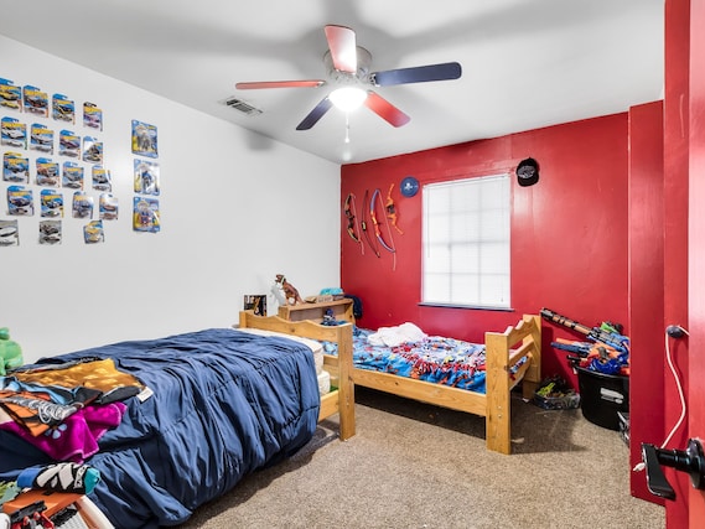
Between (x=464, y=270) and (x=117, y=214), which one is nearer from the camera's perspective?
(x=117, y=214)

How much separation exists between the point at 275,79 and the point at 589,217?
2.71m

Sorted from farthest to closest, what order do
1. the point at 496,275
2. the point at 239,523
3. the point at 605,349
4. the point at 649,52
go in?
the point at 496,275 → the point at 605,349 → the point at 649,52 → the point at 239,523

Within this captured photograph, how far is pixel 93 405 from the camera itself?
1428mm

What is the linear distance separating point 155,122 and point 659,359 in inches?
132

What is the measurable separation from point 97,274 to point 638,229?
3063 mm

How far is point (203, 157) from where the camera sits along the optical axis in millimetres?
3043

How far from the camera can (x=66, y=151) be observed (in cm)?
224

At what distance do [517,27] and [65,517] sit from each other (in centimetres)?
270

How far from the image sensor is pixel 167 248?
2789 millimetres

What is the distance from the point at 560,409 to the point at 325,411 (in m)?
1.91

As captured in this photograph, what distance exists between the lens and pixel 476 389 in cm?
259

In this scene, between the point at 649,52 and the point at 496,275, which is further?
the point at 496,275

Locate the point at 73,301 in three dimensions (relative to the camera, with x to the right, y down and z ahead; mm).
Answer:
(-1729, 231, 2257)

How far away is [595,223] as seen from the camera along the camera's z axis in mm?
3190

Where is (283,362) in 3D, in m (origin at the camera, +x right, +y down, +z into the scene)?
(-0.41, 0.58, 2.19)

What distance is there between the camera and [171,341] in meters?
2.45

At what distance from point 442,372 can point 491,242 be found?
1549 mm

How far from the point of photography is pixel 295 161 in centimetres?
392

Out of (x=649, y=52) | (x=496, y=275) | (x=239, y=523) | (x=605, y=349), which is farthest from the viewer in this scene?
(x=496, y=275)

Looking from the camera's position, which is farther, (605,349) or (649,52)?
(605,349)

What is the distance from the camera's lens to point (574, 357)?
308cm

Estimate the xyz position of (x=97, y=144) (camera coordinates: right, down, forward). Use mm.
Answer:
(-1671, -786, 2389)
